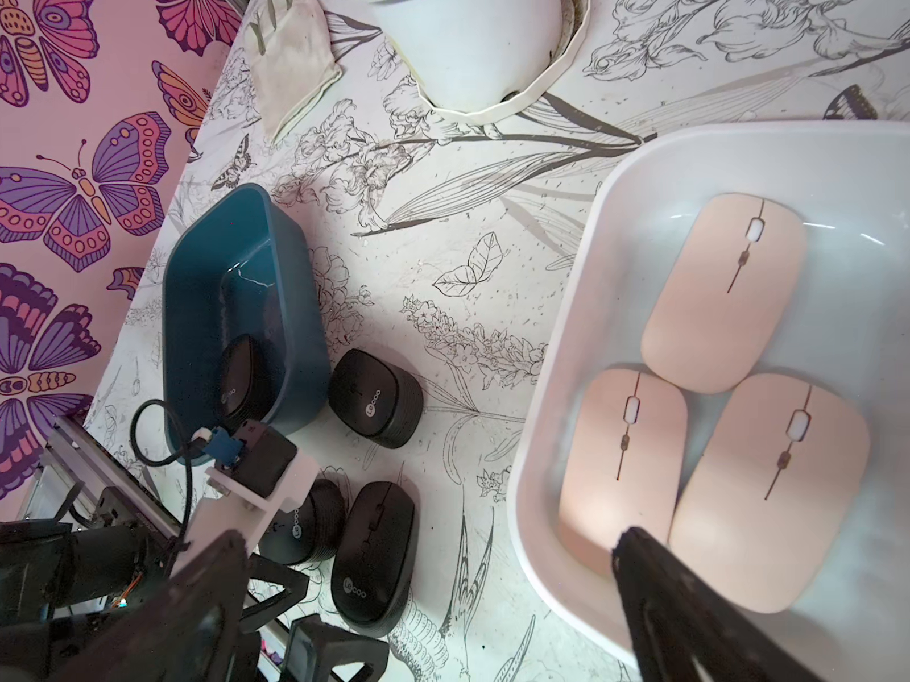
> Determine if the black mouse near (377, 550) is positioned left of the end effector. Write 1 for yes and 0 for no.
1
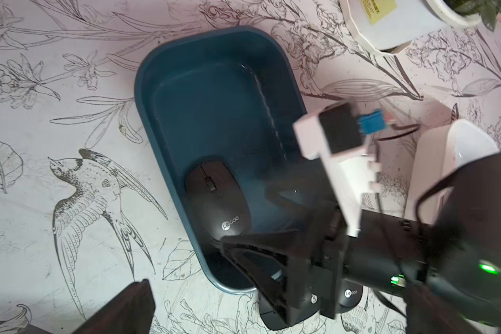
> Determine if the yellow label is positioned left of the end effector. Write 1 for yes and 0 for no.
0
